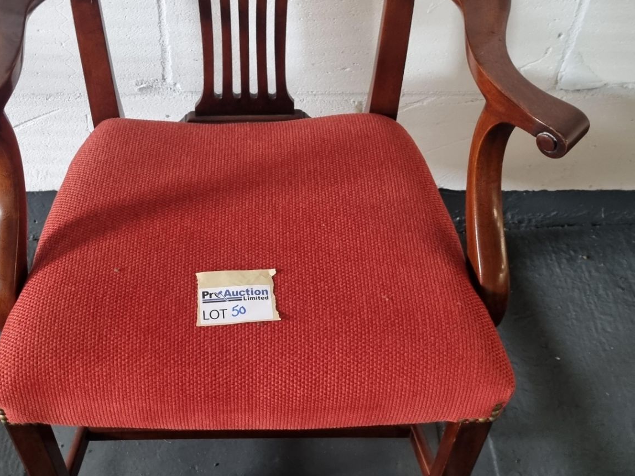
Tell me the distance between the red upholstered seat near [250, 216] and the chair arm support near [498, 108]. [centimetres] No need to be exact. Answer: 30 centimetres.
